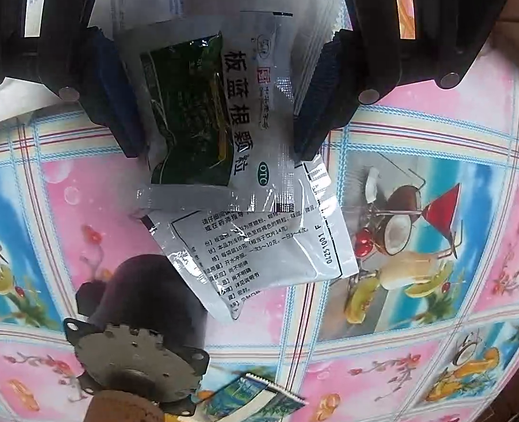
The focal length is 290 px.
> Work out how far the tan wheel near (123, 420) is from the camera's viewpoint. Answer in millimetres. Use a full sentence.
The tan wheel near (123, 420) appears at a camera distance of 78mm.
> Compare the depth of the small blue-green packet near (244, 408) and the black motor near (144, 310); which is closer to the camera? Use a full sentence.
For the small blue-green packet near (244, 408) versus the black motor near (144, 310), closer to the camera is the black motor.
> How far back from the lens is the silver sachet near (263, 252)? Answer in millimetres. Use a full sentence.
The image puts the silver sachet near (263, 252) at a depth of 132mm.
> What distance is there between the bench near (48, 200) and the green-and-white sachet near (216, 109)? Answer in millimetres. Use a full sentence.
The vector from the bench near (48, 200) to the green-and-white sachet near (216, 109) has a length of 100mm.
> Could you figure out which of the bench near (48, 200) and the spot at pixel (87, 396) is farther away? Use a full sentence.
Given the bench near (48, 200) and the spot at pixel (87, 396), the farther one from the lens is the spot at pixel (87, 396).
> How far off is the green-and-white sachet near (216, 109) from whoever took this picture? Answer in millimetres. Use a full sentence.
Seen from the camera, the green-and-white sachet near (216, 109) lies at a depth of 106mm.
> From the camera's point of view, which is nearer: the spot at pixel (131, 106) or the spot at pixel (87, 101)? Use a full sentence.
Of the two, the spot at pixel (131, 106) and the spot at pixel (87, 101), the one nearest the camera is the spot at pixel (87, 101).
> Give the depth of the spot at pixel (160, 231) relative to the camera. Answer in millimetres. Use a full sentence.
Along the camera's viewing axis, the spot at pixel (160, 231) is 125mm out.
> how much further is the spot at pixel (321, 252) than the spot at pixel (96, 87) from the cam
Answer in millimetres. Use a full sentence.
Behind the spot at pixel (96, 87), at a greater camera distance, sits the spot at pixel (321, 252), by 67mm.
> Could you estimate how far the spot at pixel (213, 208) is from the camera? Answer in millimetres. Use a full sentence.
The distance between the lens and the spot at pixel (213, 208) is 122mm.
